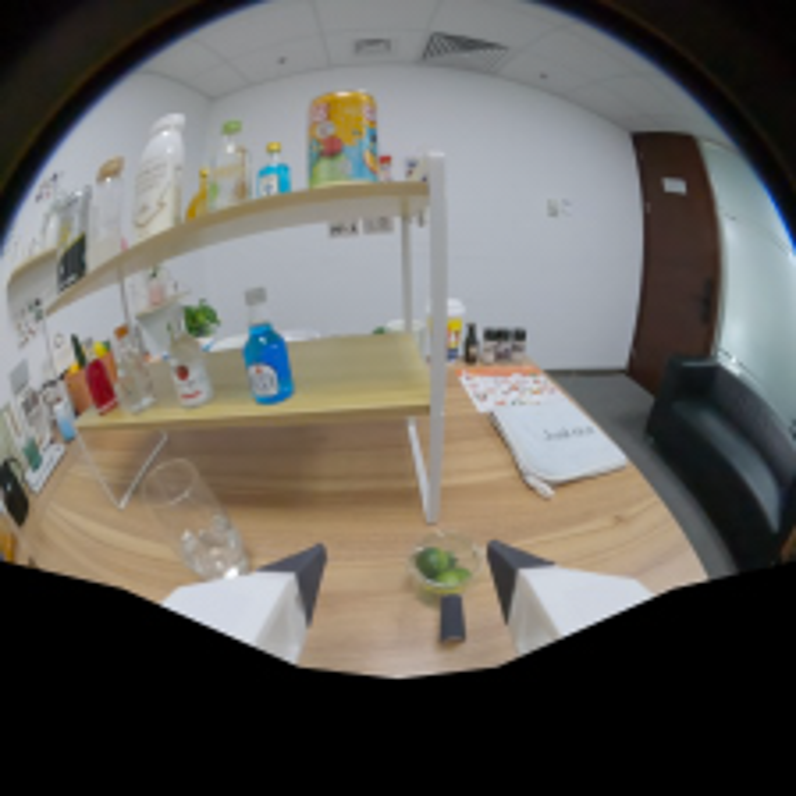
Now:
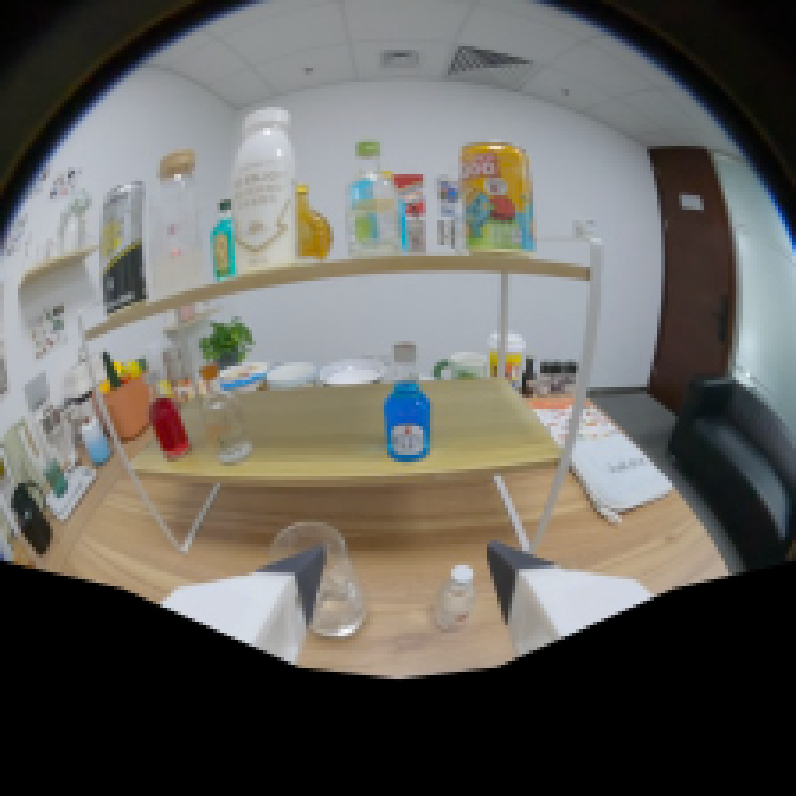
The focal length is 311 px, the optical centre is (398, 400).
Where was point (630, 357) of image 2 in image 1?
[608, 337]
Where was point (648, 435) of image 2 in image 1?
[625, 416]
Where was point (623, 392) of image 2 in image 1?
[600, 374]
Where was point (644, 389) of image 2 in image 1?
[623, 371]
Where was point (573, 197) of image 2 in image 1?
[548, 176]
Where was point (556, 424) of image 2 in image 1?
[494, 390]
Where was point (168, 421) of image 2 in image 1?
[99, 380]
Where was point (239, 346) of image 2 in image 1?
[205, 326]
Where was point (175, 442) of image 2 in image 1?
[105, 399]
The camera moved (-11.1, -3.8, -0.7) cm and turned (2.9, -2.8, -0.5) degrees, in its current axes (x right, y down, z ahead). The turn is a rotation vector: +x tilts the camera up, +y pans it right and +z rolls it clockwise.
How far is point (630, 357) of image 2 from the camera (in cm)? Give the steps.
Match in image 1: (608, 337)
Lens distortion: too large to triangulate
Depth ≈ 216.5 cm
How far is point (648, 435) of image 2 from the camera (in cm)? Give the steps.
Match in image 1: (625, 416)
Lens distortion: too large to triangulate
Depth ≈ 169.1 cm
